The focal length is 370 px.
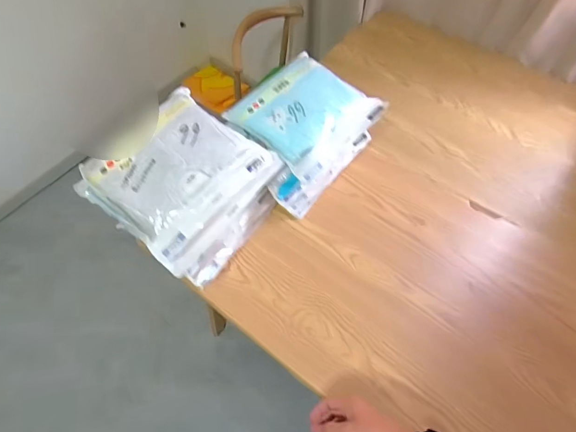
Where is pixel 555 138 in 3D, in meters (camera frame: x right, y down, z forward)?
(0.738, -0.217, 1.067)

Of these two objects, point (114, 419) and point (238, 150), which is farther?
point (114, 419)

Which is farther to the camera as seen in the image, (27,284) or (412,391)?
(27,284)

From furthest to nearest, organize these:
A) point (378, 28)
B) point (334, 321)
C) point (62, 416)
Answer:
point (62, 416) > point (378, 28) > point (334, 321)

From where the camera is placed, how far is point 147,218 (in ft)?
2.106

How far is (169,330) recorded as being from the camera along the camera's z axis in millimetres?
1539

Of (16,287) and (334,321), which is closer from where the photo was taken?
(334,321)

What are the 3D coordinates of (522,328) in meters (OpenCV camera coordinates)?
(0.479, 0.230, 0.800)

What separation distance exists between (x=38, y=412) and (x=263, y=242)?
129.7 centimetres

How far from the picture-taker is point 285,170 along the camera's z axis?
0.781 meters

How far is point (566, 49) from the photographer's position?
1099mm

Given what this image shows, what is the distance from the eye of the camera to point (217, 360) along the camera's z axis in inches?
58.21

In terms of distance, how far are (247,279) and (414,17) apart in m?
1.109

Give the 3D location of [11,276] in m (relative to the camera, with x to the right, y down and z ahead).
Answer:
(-1.215, 0.264, 1.541)

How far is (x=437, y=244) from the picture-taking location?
2.871 ft

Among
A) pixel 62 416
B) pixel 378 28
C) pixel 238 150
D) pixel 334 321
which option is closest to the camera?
pixel 238 150

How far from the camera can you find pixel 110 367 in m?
1.512

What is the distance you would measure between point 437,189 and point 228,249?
22.01 inches

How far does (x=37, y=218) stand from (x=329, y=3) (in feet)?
5.007

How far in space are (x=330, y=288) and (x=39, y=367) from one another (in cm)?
138.1

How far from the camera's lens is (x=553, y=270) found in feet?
2.867

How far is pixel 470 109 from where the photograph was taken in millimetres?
1119

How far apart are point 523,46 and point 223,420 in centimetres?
162.7
